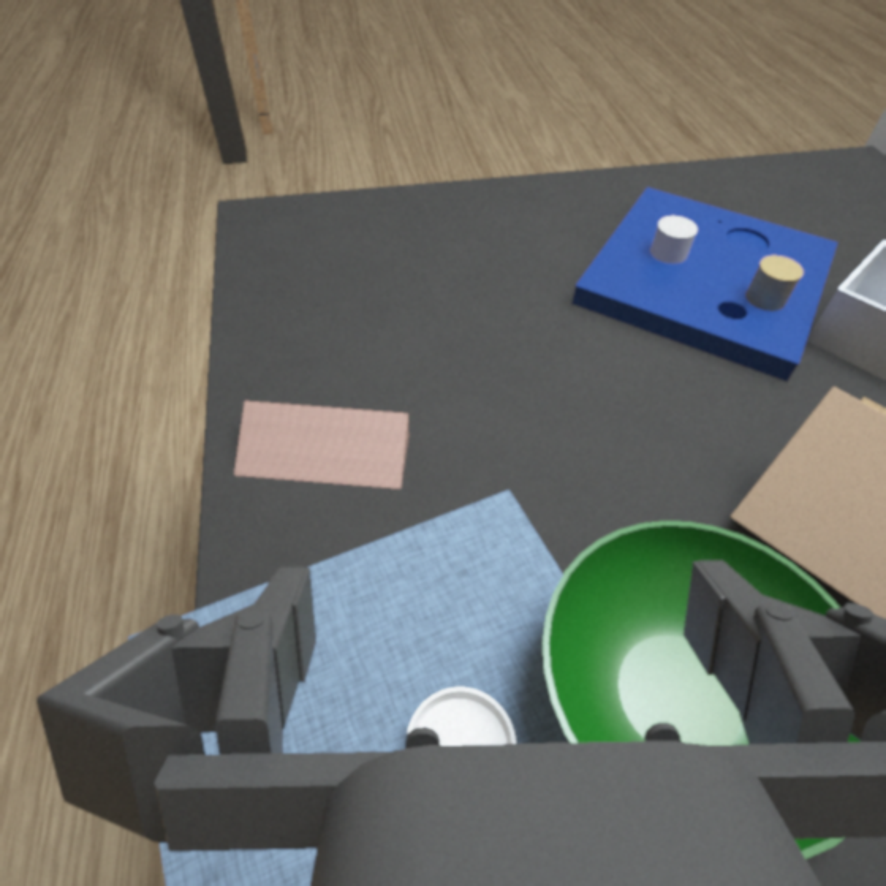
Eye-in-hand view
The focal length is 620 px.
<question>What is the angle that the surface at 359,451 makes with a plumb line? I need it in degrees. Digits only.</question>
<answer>61</answer>
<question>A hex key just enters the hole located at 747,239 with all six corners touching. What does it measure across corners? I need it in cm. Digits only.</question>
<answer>4.4</answer>
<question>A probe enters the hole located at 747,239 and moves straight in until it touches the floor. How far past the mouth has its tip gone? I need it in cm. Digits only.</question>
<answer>0.5</answer>
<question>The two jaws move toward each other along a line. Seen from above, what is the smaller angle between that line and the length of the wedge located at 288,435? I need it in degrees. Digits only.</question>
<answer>6</answer>
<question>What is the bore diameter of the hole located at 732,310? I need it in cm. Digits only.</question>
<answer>2.7</answer>
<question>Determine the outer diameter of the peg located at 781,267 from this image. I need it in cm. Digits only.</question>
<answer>3.6</answer>
